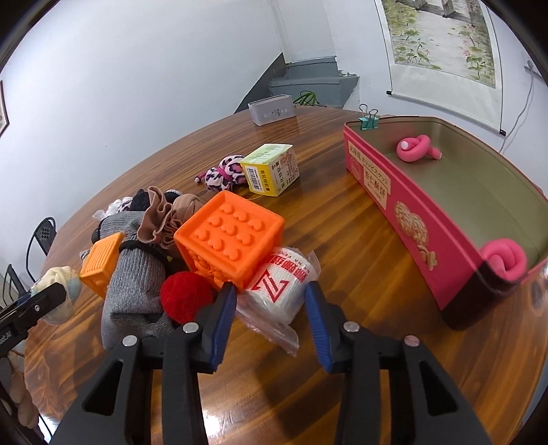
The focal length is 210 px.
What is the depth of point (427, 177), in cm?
19.7
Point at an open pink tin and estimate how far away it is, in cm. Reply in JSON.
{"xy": [411, 212], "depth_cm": 12.7}
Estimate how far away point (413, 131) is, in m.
0.224
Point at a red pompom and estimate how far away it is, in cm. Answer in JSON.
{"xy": [186, 296], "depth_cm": 12.9}
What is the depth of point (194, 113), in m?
1.553
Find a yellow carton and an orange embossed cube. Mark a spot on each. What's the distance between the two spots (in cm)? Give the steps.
Yellow carton: at (271, 169), depth ≈ 21.6 cm
Orange embossed cube: at (232, 236), depth ≈ 12.5 cm
Offset across the image ≈ 7.4 cm
Depth offset = 21.6 − 12.5 = 9.1 cm
Straight-line distance = √(offset across the image² + depth offset²) = √(7.4² + 9.1²) = 11.7 cm
